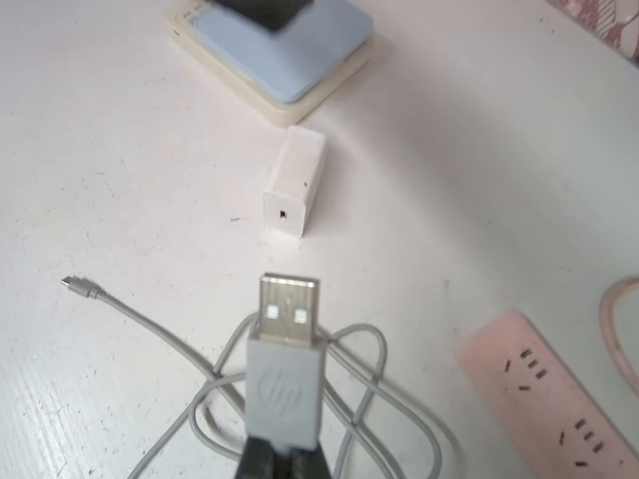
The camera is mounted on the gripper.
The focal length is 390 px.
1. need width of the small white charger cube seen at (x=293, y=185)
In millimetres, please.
32 mm
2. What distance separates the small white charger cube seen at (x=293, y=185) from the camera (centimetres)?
25.8 cm
